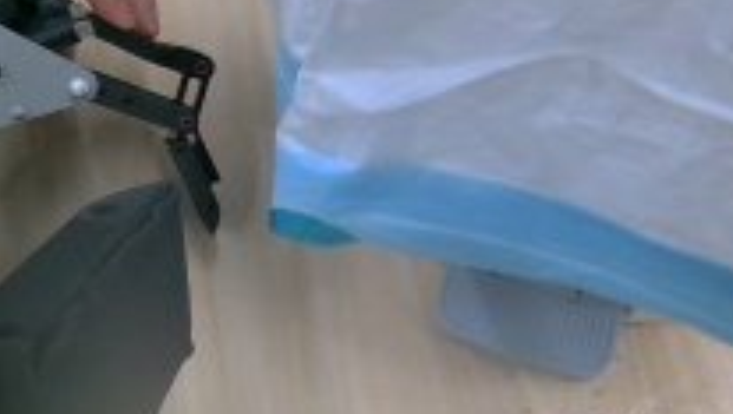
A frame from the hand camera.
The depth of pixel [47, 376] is 0.067 meters.
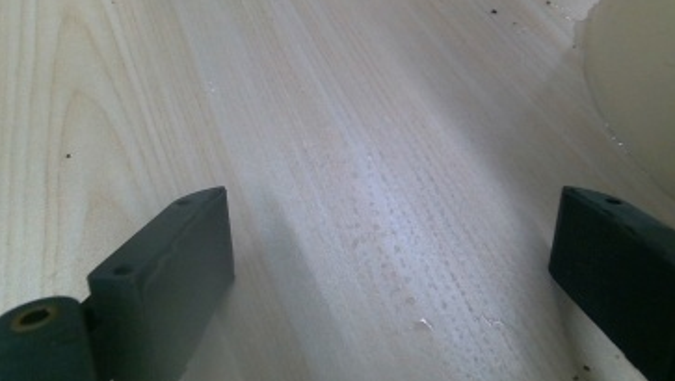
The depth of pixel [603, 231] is 0.072 meters.
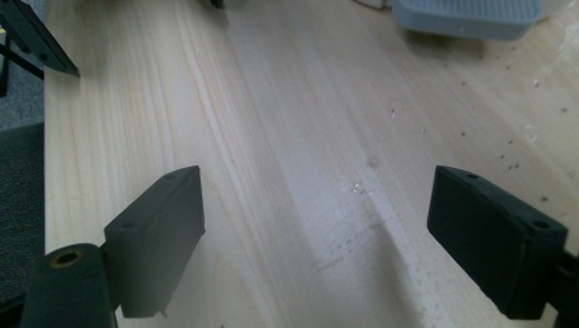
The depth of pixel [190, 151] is 0.149 meters.
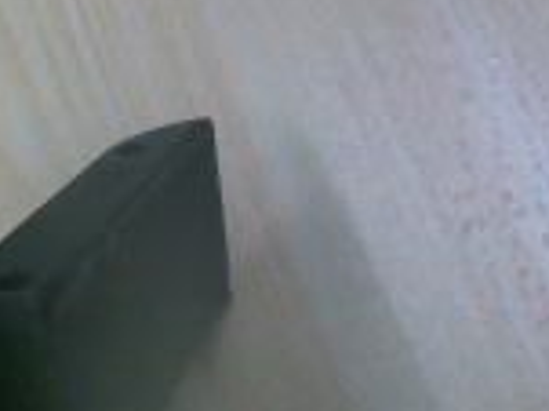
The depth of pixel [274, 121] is 0.118 meters.
